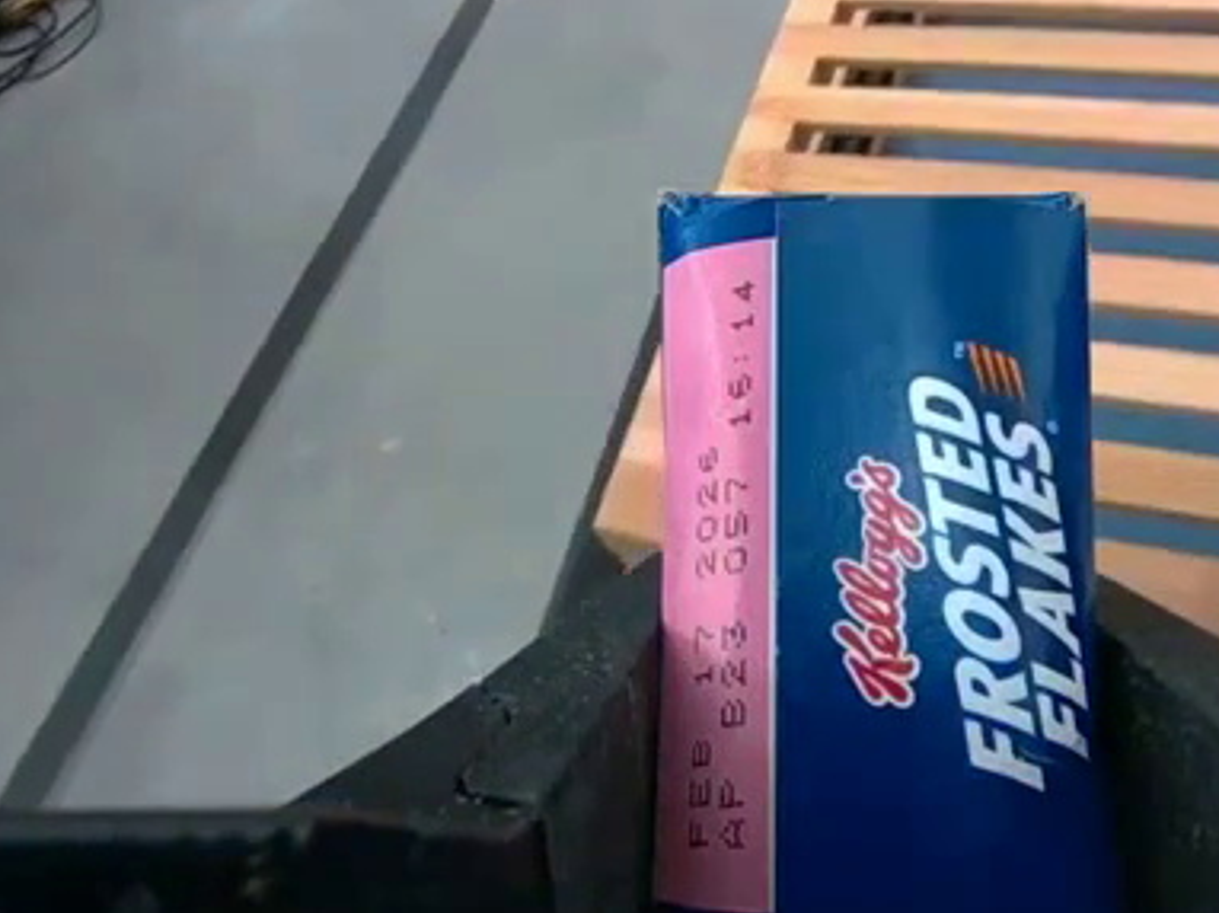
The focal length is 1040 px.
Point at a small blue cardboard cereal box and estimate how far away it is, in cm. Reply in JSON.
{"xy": [882, 850], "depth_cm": 8.1}
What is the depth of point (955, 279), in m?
0.091
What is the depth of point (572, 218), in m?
1.642
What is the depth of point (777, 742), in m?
0.084
